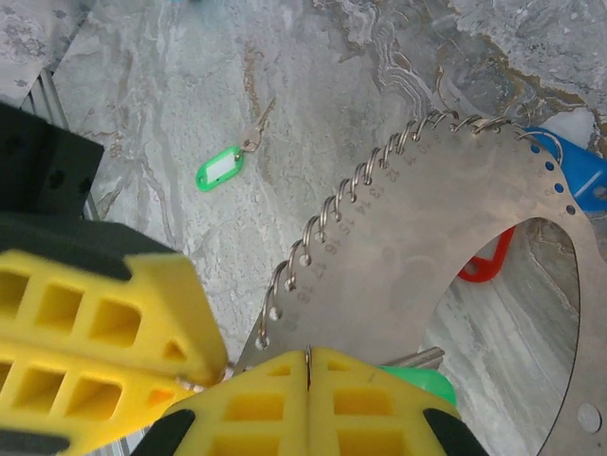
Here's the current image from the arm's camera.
<question>Coming at the red key located at (484, 266) from the side opposite the gripper: is that from the right or left in the image?</question>
<answer>right</answer>
<question>To line up the gripper with the green key located at (221, 169), which way, right or left, should the gripper be moved in the camera's view?</question>
<answer>left</answer>
<question>Turn this picture upside down. Is the green key located at (221, 169) then on the right or left of the blue key located at (580, 172)?</question>
<answer>right</answer>
<question>If this image were rotated 180 degrees, which side of the gripper would the blue key located at (580, 172) be on, left or right?</question>
<answer>left</answer>
<question>Were the photo printed and hung upside down on a wall, which of the blue key located at (580, 172) or the red key located at (484, 266) would be seen nearer the ceiling?</question>
<answer>the red key</answer>
<question>Which side edge, right or left, could the red key located at (484, 266) reach only after the longer sideways trip?</question>
<answer>left</answer>
